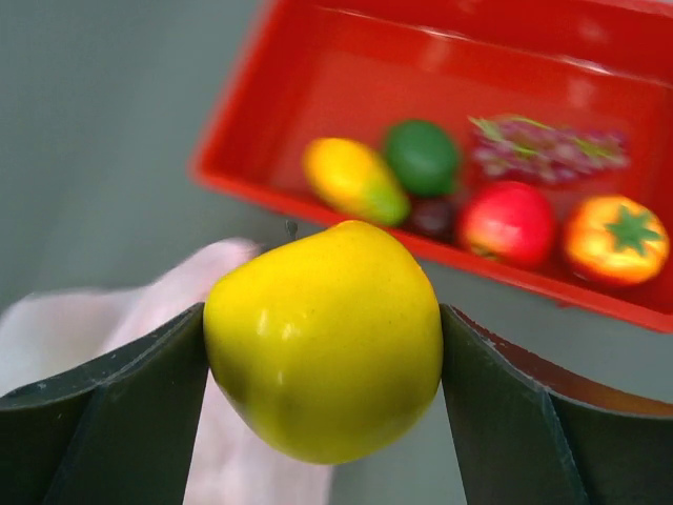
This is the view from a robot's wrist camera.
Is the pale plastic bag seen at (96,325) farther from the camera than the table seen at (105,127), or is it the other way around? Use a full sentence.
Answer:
Of the pair the pale plastic bag seen at (96,325) and the table seen at (105,127), the one farther out is the table.
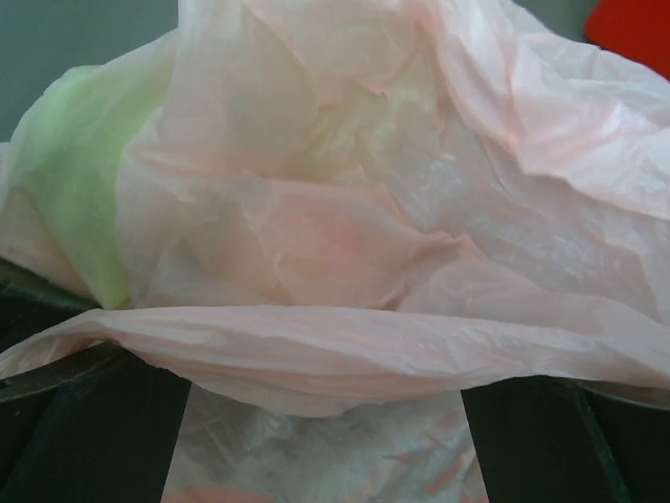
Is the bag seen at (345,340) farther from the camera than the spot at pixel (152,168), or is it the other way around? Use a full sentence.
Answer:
Of the pair the bag seen at (345,340) and the spot at pixel (152,168), the one farther out is the spot at pixel (152,168).
